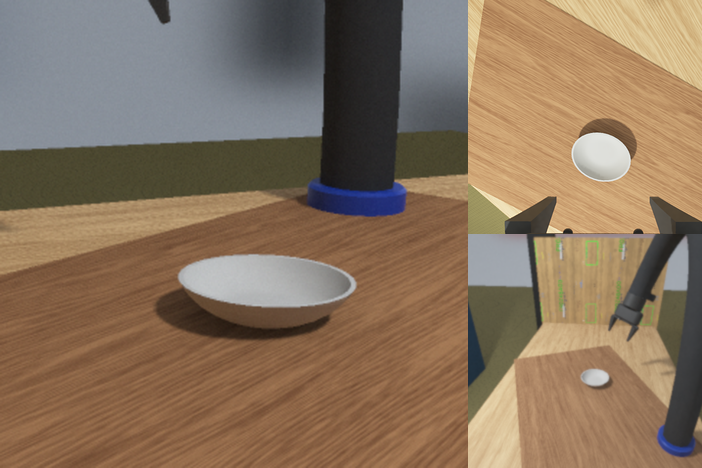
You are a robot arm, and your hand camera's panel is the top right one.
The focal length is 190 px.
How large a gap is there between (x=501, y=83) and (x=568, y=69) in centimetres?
12.5

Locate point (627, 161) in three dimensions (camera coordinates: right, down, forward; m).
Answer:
(0.071, 0.073, 0.310)

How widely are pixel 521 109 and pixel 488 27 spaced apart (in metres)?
0.13

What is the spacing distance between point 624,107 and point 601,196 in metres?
0.20

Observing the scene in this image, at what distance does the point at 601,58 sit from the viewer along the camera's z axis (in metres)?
0.27

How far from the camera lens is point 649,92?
0.882 ft

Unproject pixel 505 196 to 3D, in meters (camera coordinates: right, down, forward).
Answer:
(-0.186, 0.188, 0.466)

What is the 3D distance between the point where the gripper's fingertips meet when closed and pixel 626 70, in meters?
0.18

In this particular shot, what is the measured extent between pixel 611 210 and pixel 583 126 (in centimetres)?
20.4

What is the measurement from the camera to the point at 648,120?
0.29 meters

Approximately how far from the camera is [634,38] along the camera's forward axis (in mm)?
245

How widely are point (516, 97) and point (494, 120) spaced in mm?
76

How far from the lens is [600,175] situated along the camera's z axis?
34.2 cm

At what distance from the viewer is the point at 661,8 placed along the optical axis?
0.22 meters

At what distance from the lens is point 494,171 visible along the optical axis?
1.426ft

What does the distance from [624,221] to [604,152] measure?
18.6cm

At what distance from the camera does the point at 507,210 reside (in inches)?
19.45

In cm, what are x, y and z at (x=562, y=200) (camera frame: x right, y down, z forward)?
(-4.9, 18.5, 42.2)

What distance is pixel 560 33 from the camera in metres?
0.27
